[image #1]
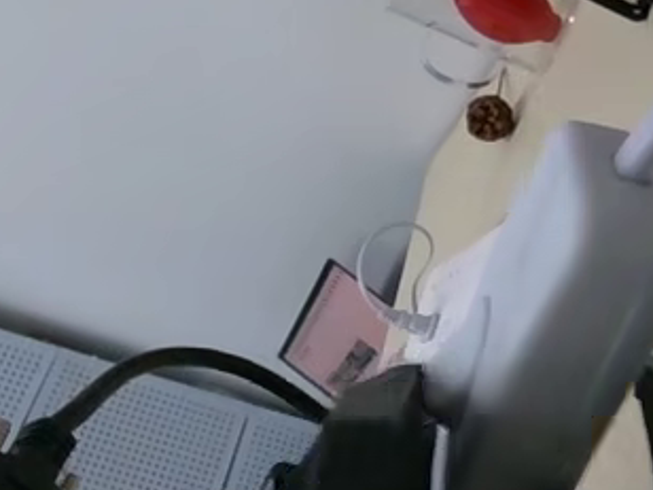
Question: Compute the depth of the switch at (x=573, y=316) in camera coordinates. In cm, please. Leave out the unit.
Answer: 7.5

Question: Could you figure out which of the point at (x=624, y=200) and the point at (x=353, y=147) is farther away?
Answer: point at (x=353, y=147)

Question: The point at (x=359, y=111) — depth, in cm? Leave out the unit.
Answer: 85.6

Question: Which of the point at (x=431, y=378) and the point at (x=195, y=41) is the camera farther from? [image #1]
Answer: point at (x=195, y=41)

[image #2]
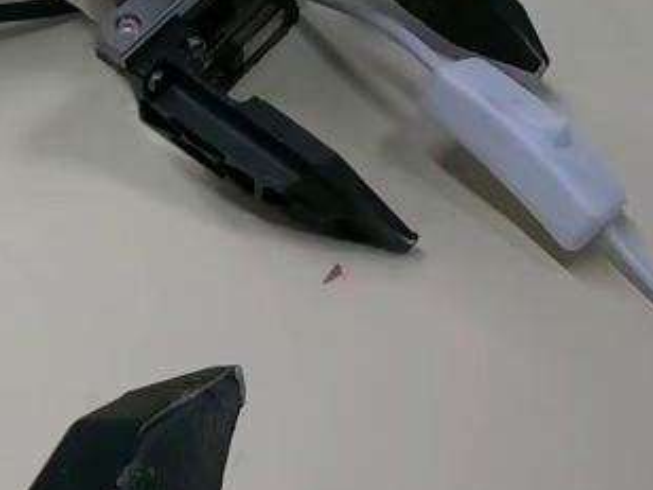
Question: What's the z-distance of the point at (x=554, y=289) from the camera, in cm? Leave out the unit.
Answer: 21.1

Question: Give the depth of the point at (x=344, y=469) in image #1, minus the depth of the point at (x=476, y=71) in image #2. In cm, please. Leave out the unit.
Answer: -15.2

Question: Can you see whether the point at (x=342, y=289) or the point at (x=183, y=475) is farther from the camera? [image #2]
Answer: point at (x=342, y=289)

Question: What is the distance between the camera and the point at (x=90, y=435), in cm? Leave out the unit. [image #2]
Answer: 7.8

